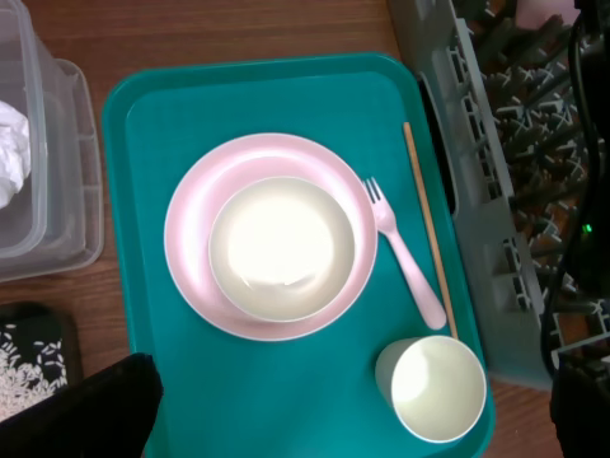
Estimate how far the dish rack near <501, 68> sits to the left or right of the gripper tips. Use centimetres.
right 16

Give the vertical distance between the gripper's pointing direction and the dish rack in the hand-mounted camera view. Use centimetres.
up 3

Where along the depth axis is the dish rack, counting from the camera, in centimetres? Digits only.
45

Should you shift left or right to be lined up with the white cup near <430, 374>?
right

Along the approach direction, how far must the gripper still advance to reach the white cup near <430, 374>, in centimetres? Digits only.
20

